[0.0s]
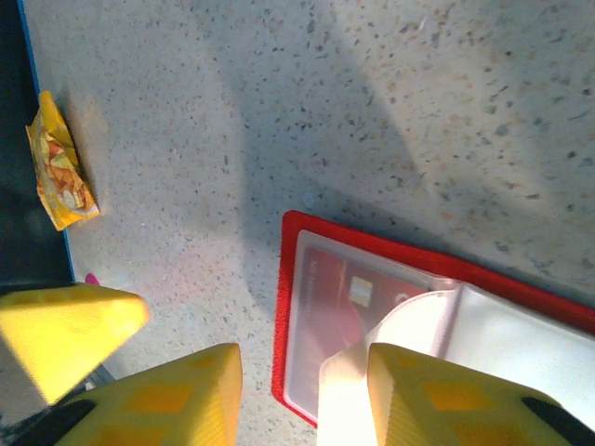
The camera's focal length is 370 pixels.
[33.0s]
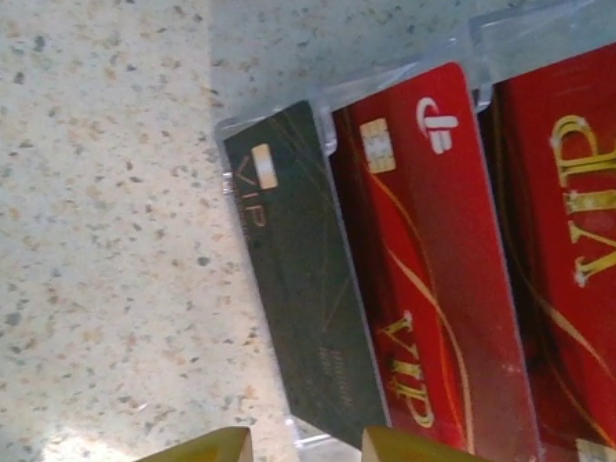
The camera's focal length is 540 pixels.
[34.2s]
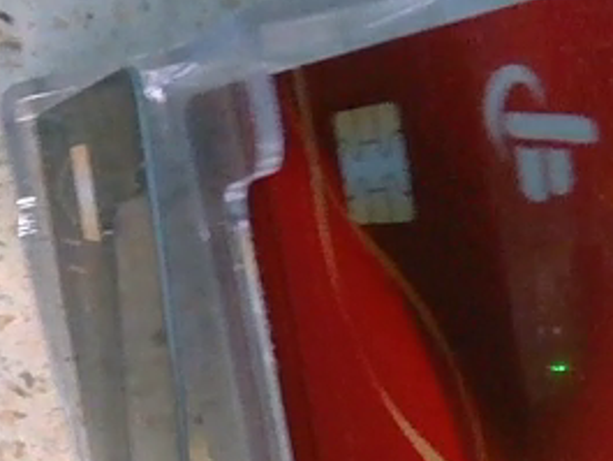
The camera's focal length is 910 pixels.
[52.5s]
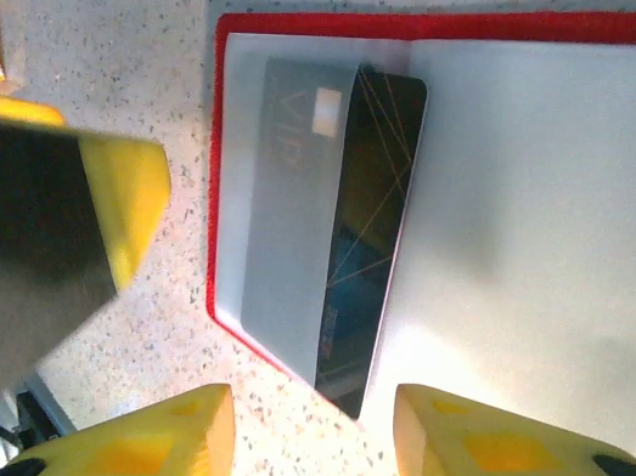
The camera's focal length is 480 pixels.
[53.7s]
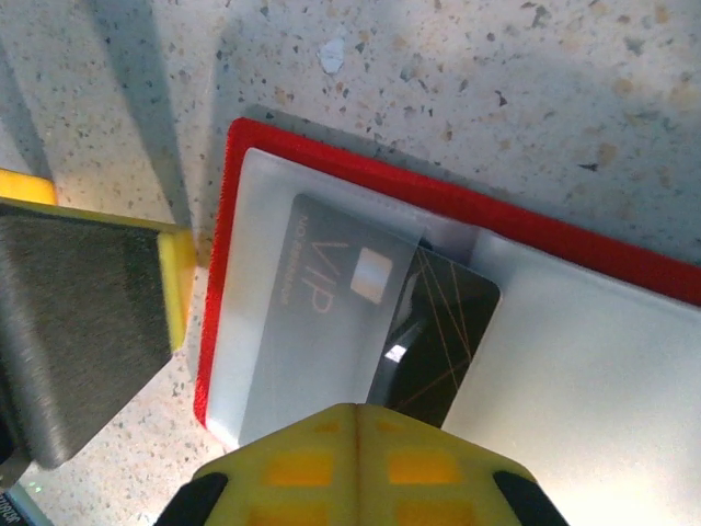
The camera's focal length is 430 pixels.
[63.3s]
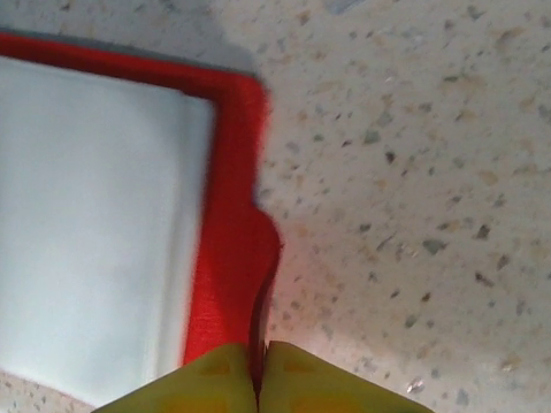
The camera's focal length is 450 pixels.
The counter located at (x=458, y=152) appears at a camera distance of 92 millimetres.
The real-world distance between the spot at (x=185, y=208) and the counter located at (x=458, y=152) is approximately 61 millimetres.
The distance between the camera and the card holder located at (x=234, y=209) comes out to 108 millimetres.
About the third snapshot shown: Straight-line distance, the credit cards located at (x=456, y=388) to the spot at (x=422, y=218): 16 millimetres.
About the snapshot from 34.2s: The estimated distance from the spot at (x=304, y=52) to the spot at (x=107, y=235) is 37 millimetres.
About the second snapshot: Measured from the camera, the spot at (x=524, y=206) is 101 millimetres away.
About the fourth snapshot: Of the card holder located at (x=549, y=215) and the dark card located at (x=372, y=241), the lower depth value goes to the card holder.
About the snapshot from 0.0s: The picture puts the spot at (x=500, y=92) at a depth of 104 millimetres.
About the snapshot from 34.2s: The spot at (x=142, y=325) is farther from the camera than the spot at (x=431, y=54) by 47 millimetres.
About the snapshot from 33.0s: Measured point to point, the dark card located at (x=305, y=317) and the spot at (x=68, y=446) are 95 millimetres apart.
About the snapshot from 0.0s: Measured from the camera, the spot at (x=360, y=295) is 140 millimetres away.
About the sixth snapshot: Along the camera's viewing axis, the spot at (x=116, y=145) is 107 millimetres out.
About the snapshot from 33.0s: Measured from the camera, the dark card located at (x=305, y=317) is 140 millimetres away.
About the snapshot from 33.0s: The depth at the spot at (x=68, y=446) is 170 millimetres.
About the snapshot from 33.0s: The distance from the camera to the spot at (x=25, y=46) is 159 millimetres.
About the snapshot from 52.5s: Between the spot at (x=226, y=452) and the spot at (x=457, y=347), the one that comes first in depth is the spot at (x=226, y=452).
